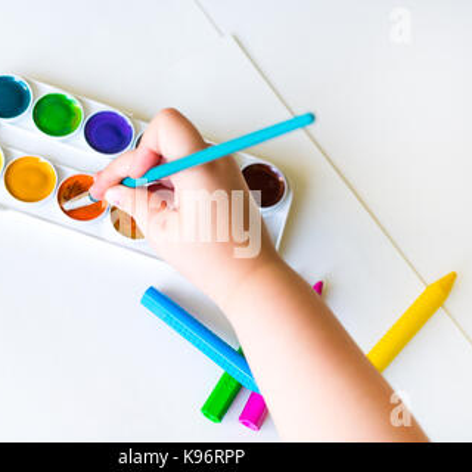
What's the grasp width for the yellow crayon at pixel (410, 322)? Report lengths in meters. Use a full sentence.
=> The width across the yellow crayon at pixel (410, 322) works out to 0.013 meters.
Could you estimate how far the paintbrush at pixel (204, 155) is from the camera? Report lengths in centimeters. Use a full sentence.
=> The paintbrush at pixel (204, 155) appears at a camera distance of 43.8 centimeters.
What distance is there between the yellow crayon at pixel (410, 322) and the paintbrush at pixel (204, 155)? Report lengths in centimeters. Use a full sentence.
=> The yellow crayon at pixel (410, 322) and the paintbrush at pixel (204, 155) sit about 20.7 centimeters from each other.
